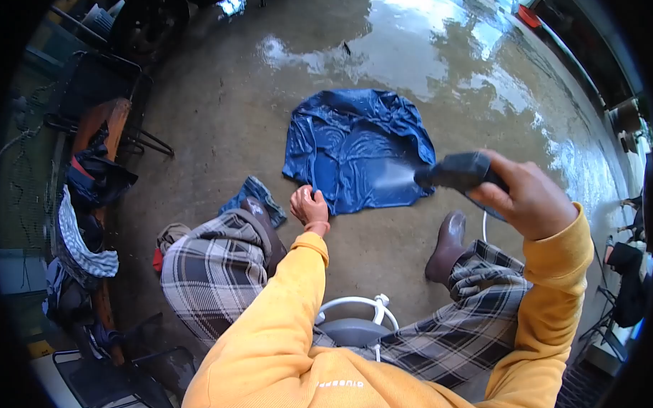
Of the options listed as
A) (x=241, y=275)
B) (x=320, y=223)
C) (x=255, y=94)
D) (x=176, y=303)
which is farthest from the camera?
(x=255, y=94)

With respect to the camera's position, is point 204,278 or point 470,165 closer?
point 470,165

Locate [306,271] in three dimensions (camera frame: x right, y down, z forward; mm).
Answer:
(-37, 127, 401)

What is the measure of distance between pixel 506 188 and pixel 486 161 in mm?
34

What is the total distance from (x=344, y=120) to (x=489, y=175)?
621 millimetres

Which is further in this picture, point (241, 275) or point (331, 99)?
point (331, 99)

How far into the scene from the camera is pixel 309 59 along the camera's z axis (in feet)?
2.530

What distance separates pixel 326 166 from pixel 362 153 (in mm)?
129

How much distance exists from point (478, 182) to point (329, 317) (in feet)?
2.135

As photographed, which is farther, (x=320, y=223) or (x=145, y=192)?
(x=145, y=192)

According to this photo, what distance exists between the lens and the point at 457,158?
190mm

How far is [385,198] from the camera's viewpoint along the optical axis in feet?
2.244

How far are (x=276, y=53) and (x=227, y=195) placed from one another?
65.6cm

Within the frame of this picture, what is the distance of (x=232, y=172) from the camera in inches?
29.04

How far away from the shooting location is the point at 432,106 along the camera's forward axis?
0.698 metres

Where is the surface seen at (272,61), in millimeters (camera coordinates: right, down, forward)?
(-233, -612, 781)

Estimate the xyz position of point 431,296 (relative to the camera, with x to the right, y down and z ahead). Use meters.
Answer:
(0.350, 0.311, 0.628)

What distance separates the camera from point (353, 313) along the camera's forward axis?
2.067 ft

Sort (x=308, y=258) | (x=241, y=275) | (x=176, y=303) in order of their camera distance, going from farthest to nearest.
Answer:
(x=308, y=258)
(x=241, y=275)
(x=176, y=303)

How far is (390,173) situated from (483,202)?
1.737ft

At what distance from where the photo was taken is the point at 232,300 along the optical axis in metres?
0.276

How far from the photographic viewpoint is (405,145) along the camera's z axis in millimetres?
691

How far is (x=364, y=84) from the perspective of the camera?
730 millimetres
